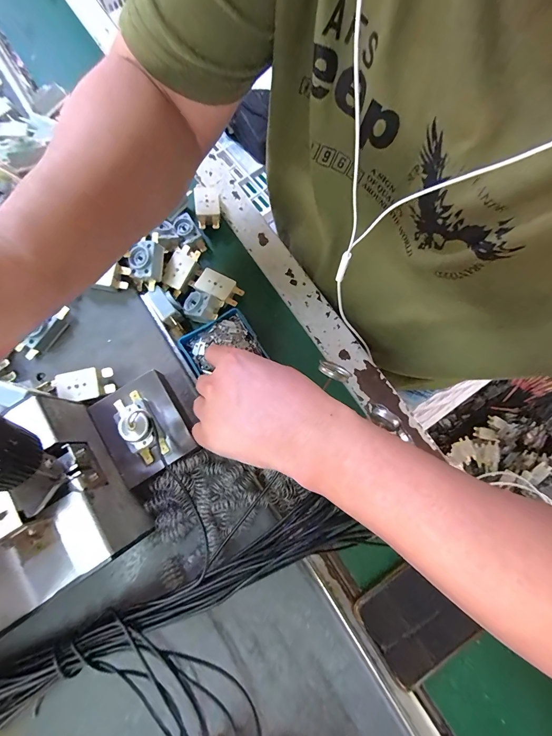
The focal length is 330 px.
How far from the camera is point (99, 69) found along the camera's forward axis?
228mm

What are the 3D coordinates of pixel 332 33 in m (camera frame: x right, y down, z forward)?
(0.034, -0.199, 0.194)

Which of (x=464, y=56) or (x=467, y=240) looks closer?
(x=464, y=56)

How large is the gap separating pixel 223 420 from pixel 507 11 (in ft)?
0.815

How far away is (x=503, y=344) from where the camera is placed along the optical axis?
23.2 centimetres

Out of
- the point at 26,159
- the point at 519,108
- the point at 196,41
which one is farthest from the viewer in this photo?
the point at 26,159

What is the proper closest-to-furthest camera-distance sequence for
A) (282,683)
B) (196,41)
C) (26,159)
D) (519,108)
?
(519,108)
(196,41)
(282,683)
(26,159)

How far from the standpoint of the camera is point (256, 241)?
37.8 centimetres

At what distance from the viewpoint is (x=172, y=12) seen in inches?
7.77

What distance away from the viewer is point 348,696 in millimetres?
255

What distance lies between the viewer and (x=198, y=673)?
0.257 m

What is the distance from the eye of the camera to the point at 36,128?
351 mm

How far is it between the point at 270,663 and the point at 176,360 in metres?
0.266

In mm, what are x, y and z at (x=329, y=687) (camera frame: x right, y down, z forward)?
(42, 250, 255)

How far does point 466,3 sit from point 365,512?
25.0cm

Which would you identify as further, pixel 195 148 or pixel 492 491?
pixel 195 148

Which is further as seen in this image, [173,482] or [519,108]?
[173,482]

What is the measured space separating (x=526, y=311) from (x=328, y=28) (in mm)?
211

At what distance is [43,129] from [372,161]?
1.175 feet

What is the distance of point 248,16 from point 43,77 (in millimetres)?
454

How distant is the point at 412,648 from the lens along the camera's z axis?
0.432m

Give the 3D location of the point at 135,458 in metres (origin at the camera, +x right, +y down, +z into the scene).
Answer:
(-0.118, 0.075, 0.272)

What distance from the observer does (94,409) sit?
0.282 meters
